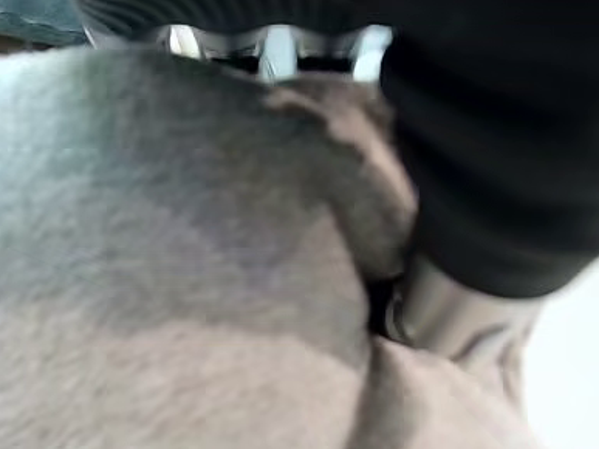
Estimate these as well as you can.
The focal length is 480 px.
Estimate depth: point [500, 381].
About 91mm from the camera.
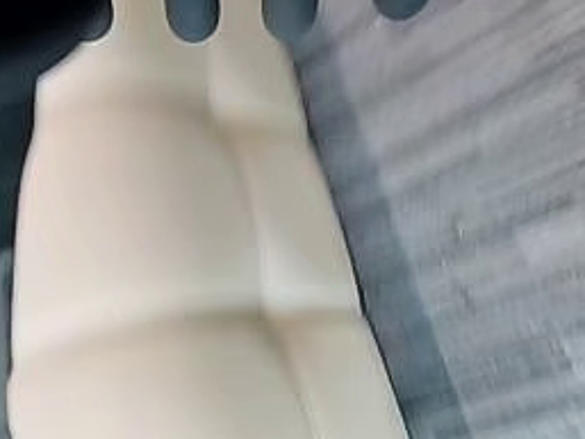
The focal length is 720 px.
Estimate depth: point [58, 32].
About 60mm from the camera.
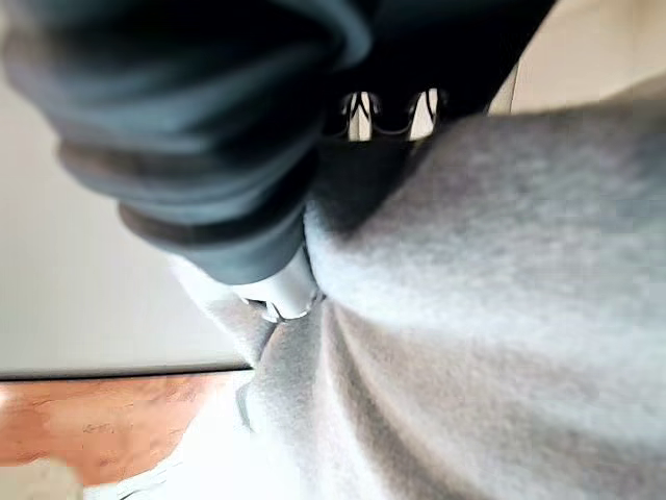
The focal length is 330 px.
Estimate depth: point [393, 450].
About 94mm from the camera.
